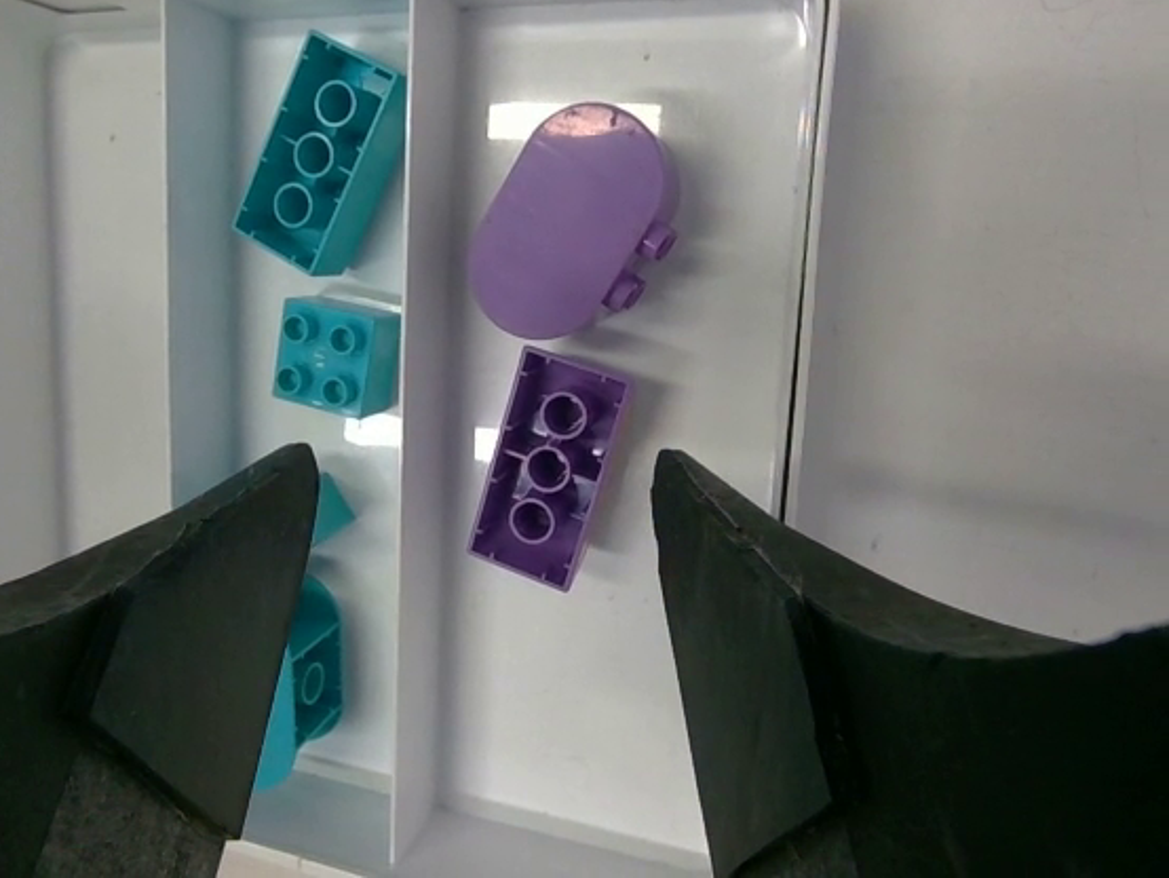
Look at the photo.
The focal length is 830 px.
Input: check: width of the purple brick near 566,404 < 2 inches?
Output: Yes.
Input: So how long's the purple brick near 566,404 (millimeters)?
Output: 62 millimeters.
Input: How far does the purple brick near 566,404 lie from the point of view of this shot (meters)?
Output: 0.235 meters.
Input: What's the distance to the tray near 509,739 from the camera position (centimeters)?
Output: 27.1 centimeters.
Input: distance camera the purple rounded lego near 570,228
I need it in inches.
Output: 8.3 inches.
